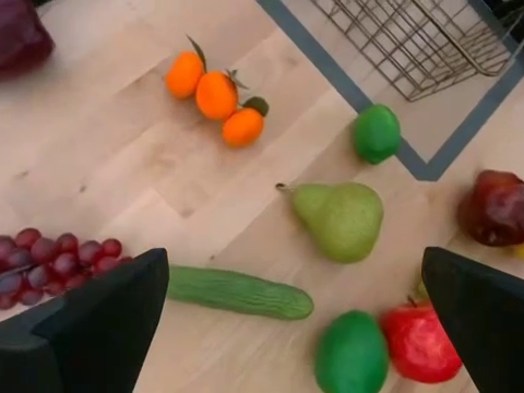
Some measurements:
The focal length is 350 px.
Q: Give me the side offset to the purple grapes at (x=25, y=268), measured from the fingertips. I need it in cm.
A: Left: 19.6 cm
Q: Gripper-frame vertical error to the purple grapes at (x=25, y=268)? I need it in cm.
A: Down: 8.6 cm
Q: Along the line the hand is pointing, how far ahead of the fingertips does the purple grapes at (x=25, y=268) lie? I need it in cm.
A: ~13.8 cm
